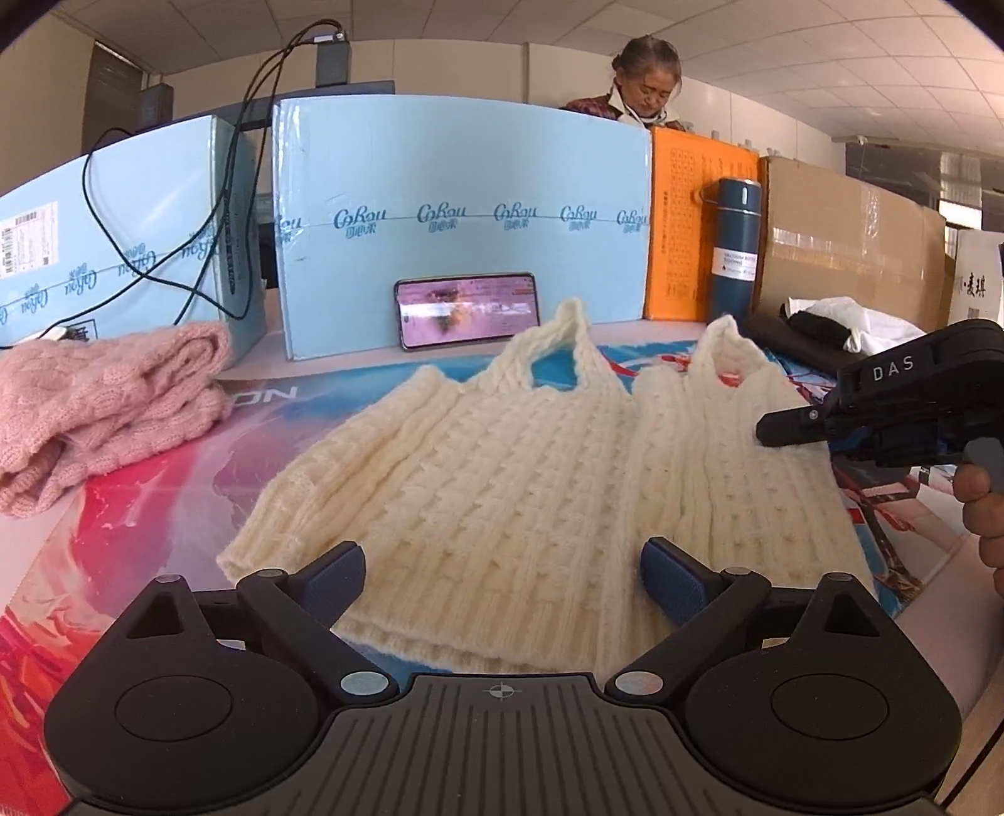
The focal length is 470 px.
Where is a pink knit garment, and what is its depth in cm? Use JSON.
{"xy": [102, 432], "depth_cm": 21.7}
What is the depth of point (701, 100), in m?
3.707
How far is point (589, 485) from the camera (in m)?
0.208
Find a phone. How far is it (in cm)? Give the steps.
Position in the image: (482, 307)
Opposite edges: (463, 276), (471, 341)
Size in the image = √((471 − 463)² + (341 − 276)²) = 65 px
Real size ≈ 7.3 cm
Depth = focal length × real size / size in the image = 470 × 7.3 / 65 = 52.8 cm
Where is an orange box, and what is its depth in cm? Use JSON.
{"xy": [688, 166], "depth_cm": 56.0}
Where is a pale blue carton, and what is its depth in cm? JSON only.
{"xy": [388, 188], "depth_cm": 42.3}
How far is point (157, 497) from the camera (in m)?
0.217
